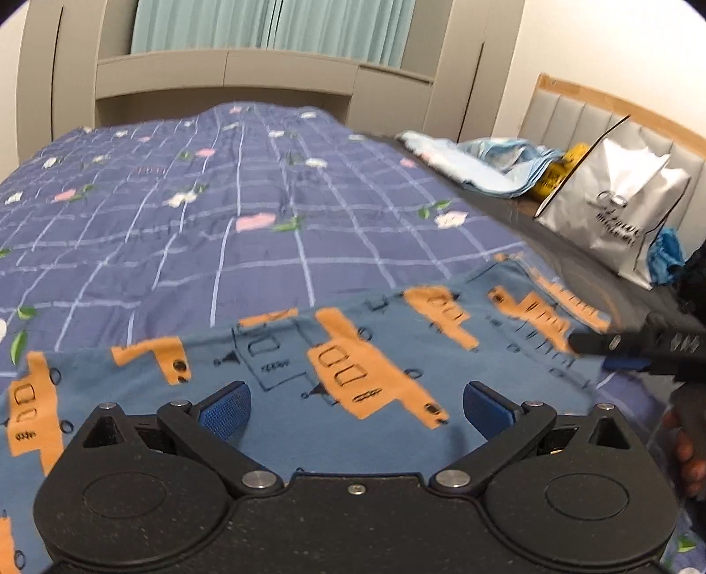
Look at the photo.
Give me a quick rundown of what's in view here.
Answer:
A bed with a patterned spread fills most of the view, with a blue and orange printed cloth laid across the near end. Behind it are built-in cabinets and light blue-green curtains, and on the right there's a shiny bag and some folded fabric near a padded headboard. Black gripper parts show along the bottom edge, and part of a hand holding a black device is at the right.
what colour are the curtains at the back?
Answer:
Light blue-green
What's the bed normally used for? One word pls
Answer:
Sleeping
Of the two, the surface at [562, 128] and the surface at [312, 353], which is closest to the camera?
Answer:
The surface at [312, 353].
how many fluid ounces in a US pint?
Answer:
There are 16 US fluid ounces in a US pint.
Is the distance from the camera to the silver bag at [618, 212] smaller than the distance from the camera to the surface at [438, 246]?
Answer:
No.
